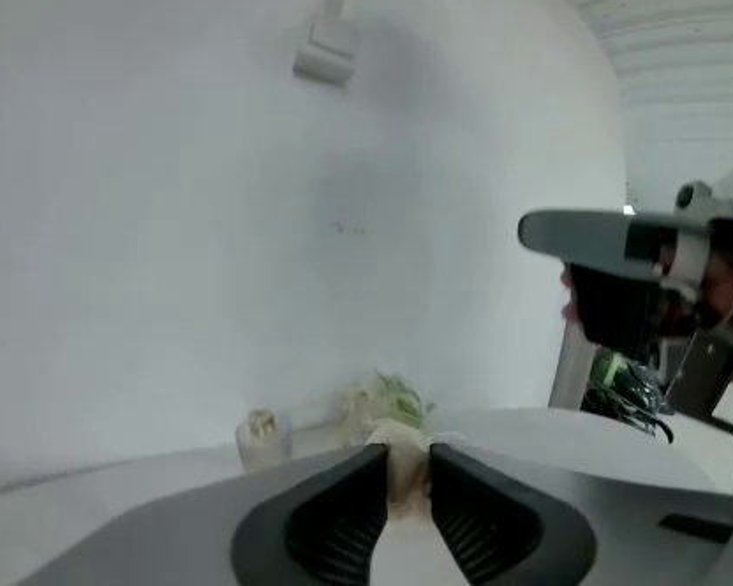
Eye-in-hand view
Question: What is the distance between the camera and the point at (517, 157)?
Answer: About 57.6 cm from the camera.

Question: I need to know which is nearer the camera, the point at (427, 289) or the point at (342, 74).
Answer: The point at (342, 74) is closer to the camera.

Question: What's the distance to the point at (346, 122) from the camera position?
Answer: Close to 37.1 cm.

Question: Is the point at (295, 161) in excess of 10 cm from the lens?
Answer: Yes

Question: distance from camera to the point at (377, 138)?
Answer: About 39.9 cm.

Question: Estimate how far from the lens the point at (309, 421) is.
Answer: The depth is 41.3 cm.

